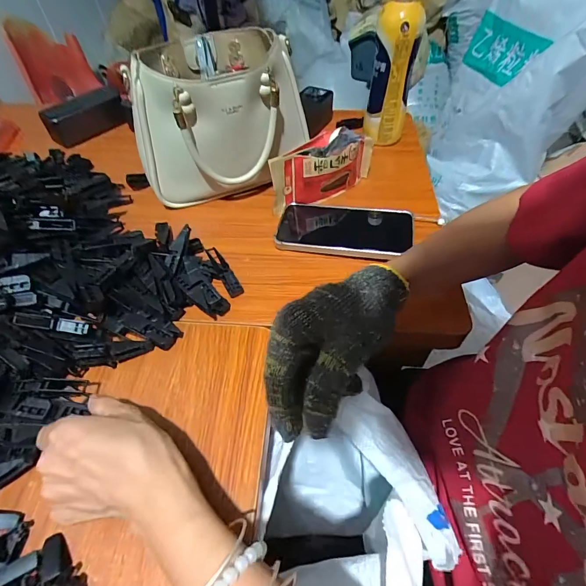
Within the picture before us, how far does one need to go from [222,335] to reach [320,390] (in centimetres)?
16.0

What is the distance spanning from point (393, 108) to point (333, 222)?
0.665 feet

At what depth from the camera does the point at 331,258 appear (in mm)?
431

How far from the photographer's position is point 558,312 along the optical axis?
23.5 cm

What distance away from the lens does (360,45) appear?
772 mm

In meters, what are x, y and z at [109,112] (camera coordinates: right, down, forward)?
(-0.316, -0.310, 0.604)

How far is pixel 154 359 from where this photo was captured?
0.35 metres

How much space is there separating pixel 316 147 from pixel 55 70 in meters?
1.32

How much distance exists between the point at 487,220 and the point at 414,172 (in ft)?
0.86

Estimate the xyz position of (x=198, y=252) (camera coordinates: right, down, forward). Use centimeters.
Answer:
(-11.8, -5.0, 43.6)

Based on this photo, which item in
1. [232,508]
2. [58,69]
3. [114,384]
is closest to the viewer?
[232,508]

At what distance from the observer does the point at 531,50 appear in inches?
31.08

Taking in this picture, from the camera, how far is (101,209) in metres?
0.46

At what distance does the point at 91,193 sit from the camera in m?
0.47

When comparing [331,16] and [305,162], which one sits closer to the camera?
[305,162]

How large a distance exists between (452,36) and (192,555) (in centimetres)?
189.9

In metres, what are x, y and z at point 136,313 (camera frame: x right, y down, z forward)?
(-0.162, 0.021, 0.364)

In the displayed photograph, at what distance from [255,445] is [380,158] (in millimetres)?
473

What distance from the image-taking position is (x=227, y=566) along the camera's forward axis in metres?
0.20

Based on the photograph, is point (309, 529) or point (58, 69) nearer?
point (309, 529)

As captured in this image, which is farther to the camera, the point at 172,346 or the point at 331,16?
the point at 331,16

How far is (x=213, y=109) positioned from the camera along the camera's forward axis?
0.39 m

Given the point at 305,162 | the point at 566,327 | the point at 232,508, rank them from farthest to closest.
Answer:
the point at 305,162, the point at 232,508, the point at 566,327
